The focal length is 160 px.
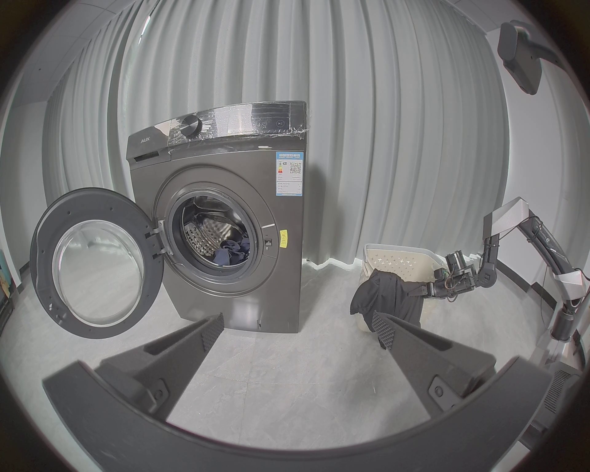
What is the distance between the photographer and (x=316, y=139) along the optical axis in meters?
0.863

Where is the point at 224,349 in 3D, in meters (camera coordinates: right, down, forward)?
(-0.307, 0.495, 0.560)

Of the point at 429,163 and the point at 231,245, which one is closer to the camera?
the point at 231,245

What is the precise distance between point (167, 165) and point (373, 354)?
3.373 feet

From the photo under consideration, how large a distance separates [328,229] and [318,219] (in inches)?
3.94

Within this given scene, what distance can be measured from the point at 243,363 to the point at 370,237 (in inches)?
42.70

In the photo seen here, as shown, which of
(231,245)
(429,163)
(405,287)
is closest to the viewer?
(405,287)

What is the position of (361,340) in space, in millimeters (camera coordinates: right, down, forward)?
(302, 484, 614)

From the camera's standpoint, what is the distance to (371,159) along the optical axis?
89.7cm

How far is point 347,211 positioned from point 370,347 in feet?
2.673

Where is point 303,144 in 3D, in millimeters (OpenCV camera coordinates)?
(19, -219, 354)

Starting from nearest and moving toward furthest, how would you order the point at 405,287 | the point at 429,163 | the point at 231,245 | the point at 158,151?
1. the point at 158,151
2. the point at 405,287
3. the point at 231,245
4. the point at 429,163

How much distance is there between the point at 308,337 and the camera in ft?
2.122

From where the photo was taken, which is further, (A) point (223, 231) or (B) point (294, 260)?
(A) point (223, 231)

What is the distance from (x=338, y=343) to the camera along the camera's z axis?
24.05 inches

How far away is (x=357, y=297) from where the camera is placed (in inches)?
21.46

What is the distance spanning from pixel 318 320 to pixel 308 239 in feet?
1.834

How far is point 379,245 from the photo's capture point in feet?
2.381

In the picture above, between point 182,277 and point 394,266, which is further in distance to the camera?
point 394,266

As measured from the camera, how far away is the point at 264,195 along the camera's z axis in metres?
0.408

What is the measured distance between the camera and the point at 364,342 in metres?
0.604

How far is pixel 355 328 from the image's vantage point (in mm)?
678

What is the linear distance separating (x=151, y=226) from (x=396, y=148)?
1.306 meters
